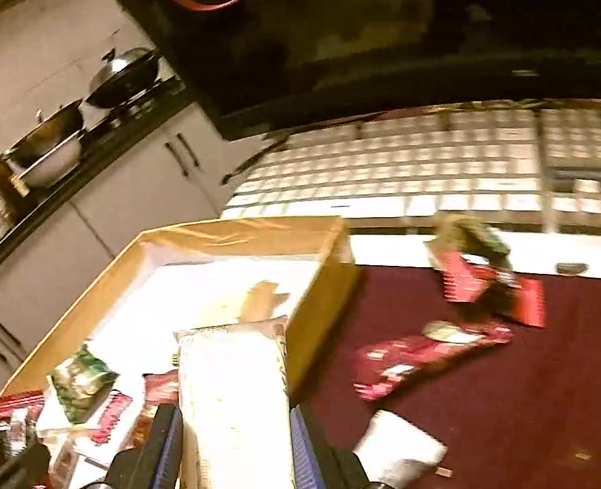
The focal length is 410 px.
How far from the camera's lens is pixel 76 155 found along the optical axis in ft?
3.34

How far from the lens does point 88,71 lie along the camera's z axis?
147.1 cm

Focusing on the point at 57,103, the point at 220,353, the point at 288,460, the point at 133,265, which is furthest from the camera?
the point at 57,103

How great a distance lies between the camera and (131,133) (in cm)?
111.5

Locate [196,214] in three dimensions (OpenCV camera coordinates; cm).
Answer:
(-32.9, -10.1, 129.5)

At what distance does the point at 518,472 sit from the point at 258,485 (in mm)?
123

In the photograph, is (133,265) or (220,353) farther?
(133,265)

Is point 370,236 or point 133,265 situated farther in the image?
point 133,265

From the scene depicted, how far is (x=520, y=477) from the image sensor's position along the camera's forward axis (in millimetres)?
142

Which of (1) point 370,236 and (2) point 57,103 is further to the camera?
(2) point 57,103

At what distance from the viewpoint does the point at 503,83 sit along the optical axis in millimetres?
316

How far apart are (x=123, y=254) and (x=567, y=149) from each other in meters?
0.41

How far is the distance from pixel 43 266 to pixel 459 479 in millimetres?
1043

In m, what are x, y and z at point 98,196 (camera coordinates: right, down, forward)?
(-0.543, -0.148, 1.030)

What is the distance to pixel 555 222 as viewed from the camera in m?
0.24

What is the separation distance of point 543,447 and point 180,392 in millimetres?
160

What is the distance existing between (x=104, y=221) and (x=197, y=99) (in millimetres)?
712

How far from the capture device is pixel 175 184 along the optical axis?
123.2cm

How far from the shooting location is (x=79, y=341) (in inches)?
13.15

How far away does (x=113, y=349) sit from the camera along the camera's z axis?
32.5 cm

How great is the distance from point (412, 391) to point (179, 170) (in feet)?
3.84

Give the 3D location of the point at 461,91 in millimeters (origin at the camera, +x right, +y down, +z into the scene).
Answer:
(150, -143, 342)

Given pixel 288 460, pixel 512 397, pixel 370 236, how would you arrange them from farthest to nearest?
pixel 370 236, pixel 512 397, pixel 288 460
